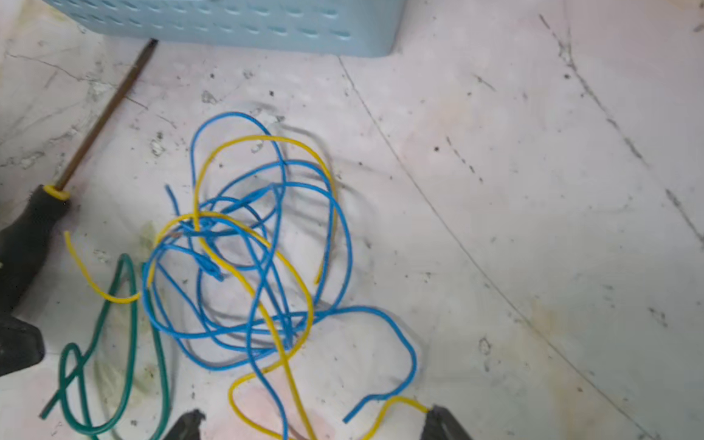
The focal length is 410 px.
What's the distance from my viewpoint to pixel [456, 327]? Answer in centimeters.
15.3 centimeters.
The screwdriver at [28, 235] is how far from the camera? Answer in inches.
Roughly 8.1 inches from the viewpoint.
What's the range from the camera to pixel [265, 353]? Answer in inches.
Around 6.6 inches.
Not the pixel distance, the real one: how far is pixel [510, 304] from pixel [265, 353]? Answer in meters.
That's roughly 0.096 meters.
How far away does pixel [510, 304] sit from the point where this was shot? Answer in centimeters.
14.9 centimeters.
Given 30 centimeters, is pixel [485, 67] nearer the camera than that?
Yes.
